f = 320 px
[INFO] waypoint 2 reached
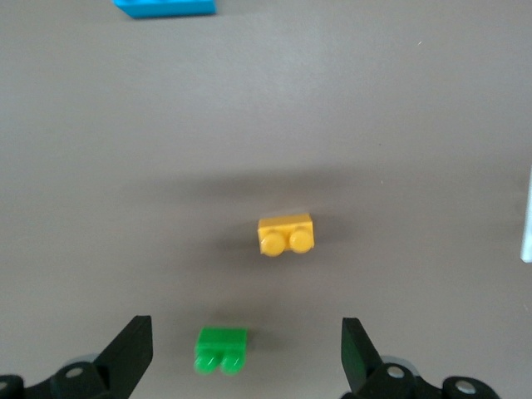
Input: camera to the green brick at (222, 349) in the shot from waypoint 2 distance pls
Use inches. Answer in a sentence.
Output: The range from the camera to the green brick at (222, 349) in the shot from waypoint 2 is 16.1 inches.
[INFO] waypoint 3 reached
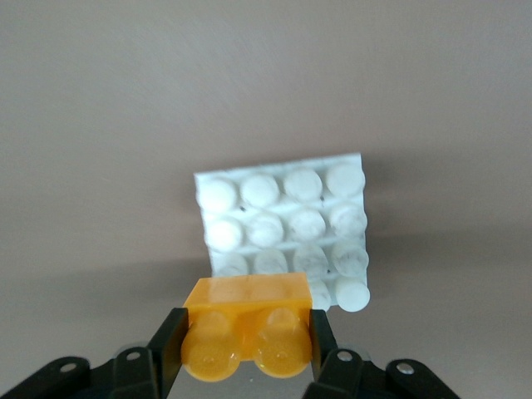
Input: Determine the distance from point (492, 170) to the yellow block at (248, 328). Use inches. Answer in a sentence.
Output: Taking depth into account, point (492, 170) and the yellow block at (248, 328) are 9.3 inches apart.
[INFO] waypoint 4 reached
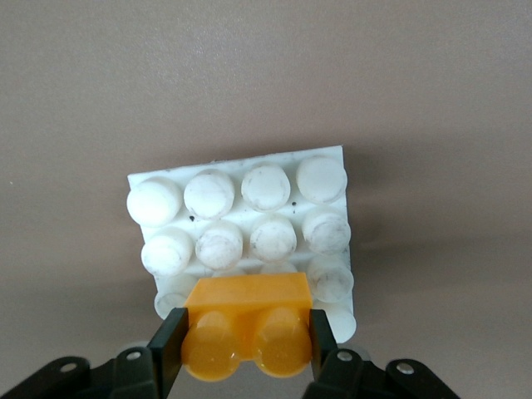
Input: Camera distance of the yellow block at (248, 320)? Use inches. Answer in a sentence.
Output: Along the camera's viewing axis, the yellow block at (248, 320) is 6.1 inches out.
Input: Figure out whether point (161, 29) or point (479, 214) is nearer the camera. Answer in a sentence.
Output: Of point (479, 214) and point (161, 29), the one in front from the camera's view is point (161, 29).
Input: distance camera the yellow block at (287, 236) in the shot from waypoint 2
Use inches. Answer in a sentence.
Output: Measured from the camera, the yellow block at (287, 236) in the shot from waypoint 2 is 14.6 inches away.
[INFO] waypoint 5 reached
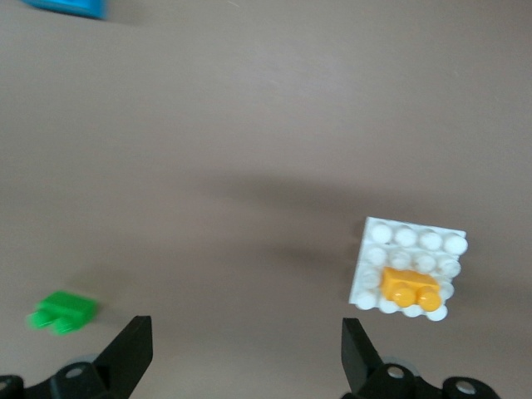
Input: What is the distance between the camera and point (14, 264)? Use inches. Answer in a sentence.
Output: From where the picture was taken, point (14, 264) is about 19.1 inches away.
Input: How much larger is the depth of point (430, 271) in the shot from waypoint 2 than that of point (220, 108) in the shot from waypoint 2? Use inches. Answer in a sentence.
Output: The offset in depth of point (430, 271) in the shot from waypoint 2 relative to point (220, 108) in the shot from waypoint 2 is 2.2 inches.
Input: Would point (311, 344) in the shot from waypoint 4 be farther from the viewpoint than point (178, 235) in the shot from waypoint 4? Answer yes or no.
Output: no
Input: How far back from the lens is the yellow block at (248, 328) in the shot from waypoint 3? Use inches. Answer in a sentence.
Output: The yellow block at (248, 328) in the shot from waypoint 3 has a depth from the camera of 6.1 inches.
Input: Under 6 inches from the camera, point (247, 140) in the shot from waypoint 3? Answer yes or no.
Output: no
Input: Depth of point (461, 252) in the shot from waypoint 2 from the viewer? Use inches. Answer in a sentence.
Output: Point (461, 252) in the shot from waypoint 2 sits 16.6 inches from the camera.
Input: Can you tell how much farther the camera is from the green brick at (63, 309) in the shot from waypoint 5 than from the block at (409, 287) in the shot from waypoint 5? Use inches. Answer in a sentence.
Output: The range offset of the green brick at (63, 309) in the shot from waypoint 5 beyond the block at (409, 287) in the shot from waypoint 5 is 2.5 inches.
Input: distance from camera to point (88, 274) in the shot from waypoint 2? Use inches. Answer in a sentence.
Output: The image puts point (88, 274) in the shot from waypoint 2 at a depth of 16.5 inches.
